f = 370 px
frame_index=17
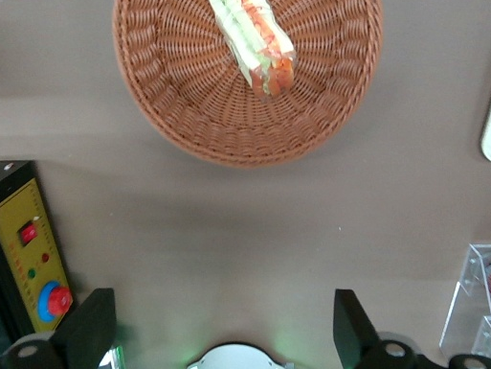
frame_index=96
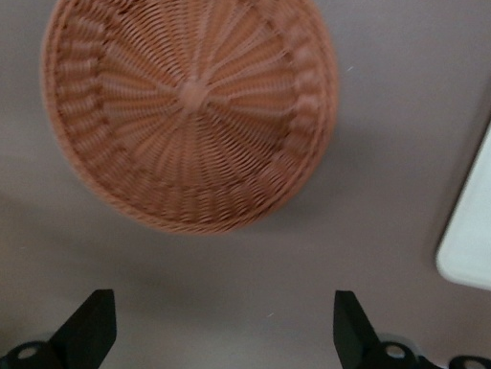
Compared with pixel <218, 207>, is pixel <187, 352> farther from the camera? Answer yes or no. yes
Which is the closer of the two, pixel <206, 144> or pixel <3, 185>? pixel <206, 144>
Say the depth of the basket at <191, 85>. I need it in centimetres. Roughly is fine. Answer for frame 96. 40
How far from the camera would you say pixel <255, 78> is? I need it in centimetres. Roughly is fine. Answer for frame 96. 39
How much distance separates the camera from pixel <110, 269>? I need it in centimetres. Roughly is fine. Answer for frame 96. 51
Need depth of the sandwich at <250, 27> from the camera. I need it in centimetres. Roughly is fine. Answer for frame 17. 35
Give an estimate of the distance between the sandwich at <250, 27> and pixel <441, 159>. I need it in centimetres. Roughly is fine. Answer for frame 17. 33
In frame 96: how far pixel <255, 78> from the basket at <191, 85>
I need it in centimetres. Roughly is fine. 7
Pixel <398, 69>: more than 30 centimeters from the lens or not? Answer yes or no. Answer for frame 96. yes
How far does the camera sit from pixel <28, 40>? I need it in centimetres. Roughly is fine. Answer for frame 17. 46
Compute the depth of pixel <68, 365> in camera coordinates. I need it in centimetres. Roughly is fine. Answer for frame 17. 12
